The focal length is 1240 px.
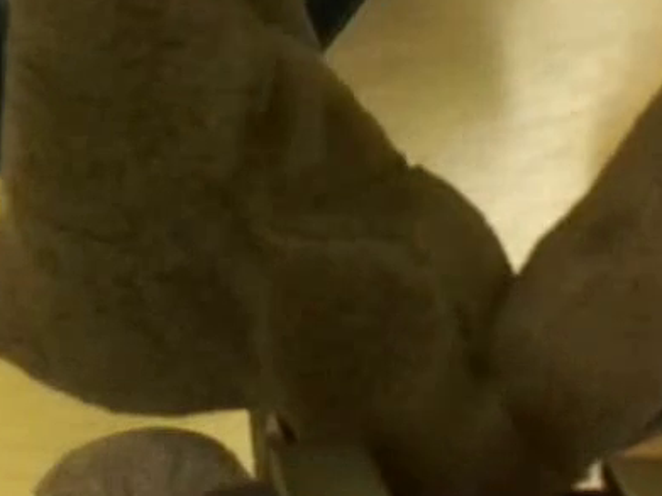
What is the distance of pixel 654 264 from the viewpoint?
0.134m

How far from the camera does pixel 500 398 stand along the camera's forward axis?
139 millimetres

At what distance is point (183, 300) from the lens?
0.141m

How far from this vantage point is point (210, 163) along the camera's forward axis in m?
0.136

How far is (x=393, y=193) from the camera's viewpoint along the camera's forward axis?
145 millimetres

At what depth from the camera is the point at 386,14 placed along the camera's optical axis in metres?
0.340

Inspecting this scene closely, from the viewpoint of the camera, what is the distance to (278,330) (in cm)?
13.7

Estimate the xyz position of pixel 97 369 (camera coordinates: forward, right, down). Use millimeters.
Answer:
(147, -28, 15)

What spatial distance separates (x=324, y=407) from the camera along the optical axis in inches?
5.37

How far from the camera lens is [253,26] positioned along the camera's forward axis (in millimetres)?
135

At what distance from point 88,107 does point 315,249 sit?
1.14 inches

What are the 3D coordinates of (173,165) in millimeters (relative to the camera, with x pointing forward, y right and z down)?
(136, -17, -9)

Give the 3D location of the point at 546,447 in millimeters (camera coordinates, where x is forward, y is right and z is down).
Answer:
(139, 23, 22)
